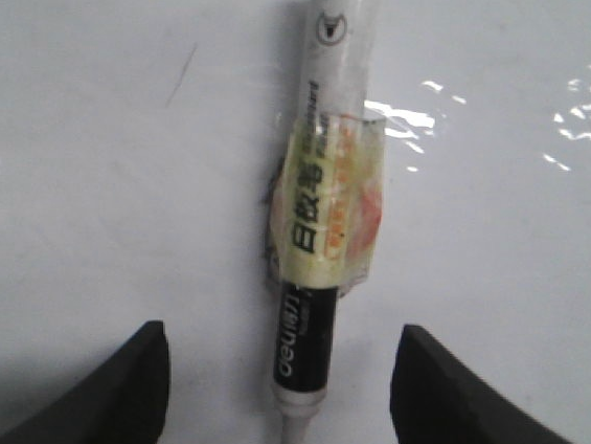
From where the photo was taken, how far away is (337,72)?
11.3cm

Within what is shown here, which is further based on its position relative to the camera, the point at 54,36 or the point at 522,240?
the point at 522,240

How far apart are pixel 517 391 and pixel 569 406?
0.020 meters

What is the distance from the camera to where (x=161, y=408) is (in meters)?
0.104

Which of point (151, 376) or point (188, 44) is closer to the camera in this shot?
point (151, 376)

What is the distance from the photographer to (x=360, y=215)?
13.0 centimetres

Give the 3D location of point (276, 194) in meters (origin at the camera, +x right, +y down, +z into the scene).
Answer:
(-0.005, -0.007, 0.135)

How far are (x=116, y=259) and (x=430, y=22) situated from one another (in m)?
0.107

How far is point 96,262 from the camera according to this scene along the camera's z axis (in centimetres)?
14.2

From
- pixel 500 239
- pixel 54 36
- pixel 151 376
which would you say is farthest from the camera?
pixel 500 239

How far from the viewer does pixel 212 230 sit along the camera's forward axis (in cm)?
14.4

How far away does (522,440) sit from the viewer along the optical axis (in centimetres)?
7.4

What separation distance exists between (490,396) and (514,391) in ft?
0.311

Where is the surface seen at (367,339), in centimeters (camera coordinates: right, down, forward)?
(2.2, 3.6, 15.9)

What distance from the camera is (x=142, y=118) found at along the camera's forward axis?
5.32 inches

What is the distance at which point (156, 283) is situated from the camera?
14.6 centimetres

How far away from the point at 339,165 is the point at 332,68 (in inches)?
0.85

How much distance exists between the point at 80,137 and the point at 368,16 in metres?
0.079

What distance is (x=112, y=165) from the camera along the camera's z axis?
0.449 ft

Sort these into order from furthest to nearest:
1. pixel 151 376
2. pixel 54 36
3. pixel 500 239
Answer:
1. pixel 500 239
2. pixel 54 36
3. pixel 151 376

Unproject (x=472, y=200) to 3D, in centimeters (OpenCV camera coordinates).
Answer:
(5.2, -0.6, 15.3)

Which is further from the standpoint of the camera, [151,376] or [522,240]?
[522,240]

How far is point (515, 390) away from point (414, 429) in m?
0.085
